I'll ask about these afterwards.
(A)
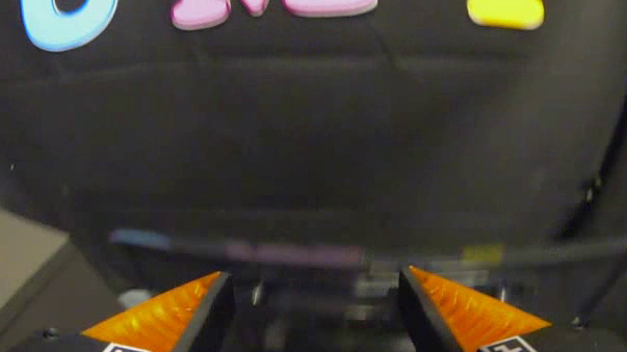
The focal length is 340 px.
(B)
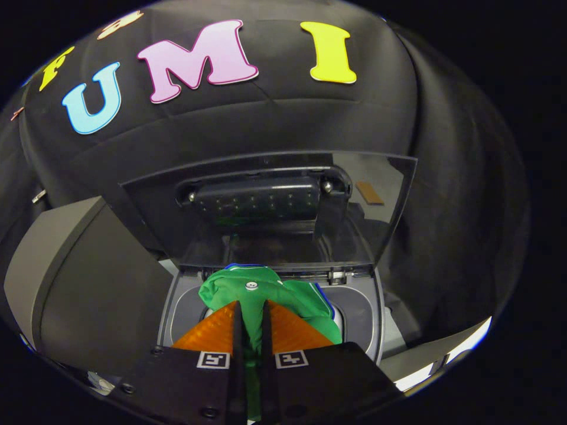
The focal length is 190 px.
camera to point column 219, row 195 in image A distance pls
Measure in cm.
75.6 centimeters
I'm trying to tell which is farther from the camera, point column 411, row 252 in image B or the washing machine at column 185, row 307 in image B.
point column 411, row 252 in image B
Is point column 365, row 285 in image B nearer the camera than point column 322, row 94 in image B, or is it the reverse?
point column 365, row 285 in image B
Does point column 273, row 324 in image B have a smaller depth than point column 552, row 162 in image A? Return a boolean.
true
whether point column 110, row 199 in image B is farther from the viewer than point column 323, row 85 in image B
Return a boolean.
true
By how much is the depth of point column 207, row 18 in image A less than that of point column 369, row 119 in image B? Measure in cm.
8.2 centimeters
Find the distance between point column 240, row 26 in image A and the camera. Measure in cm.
52.0 centimeters
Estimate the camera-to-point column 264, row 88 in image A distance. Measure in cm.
59.1 centimeters
